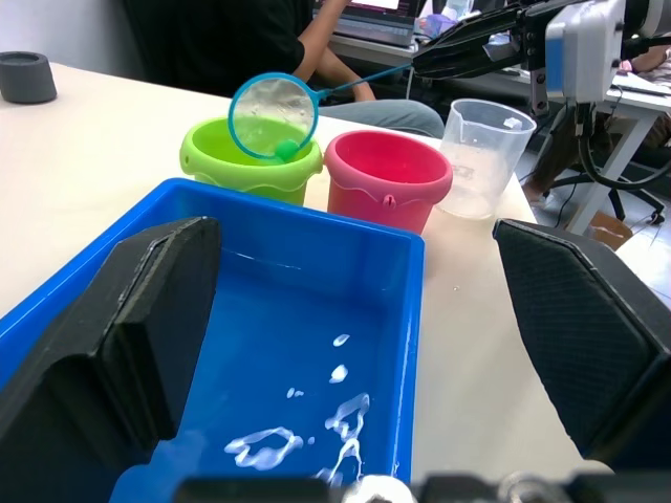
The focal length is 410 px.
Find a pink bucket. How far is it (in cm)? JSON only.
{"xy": [402, 193], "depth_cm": 31.5}
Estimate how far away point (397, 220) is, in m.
0.334
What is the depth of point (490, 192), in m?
0.468
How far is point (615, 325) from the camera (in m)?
0.061
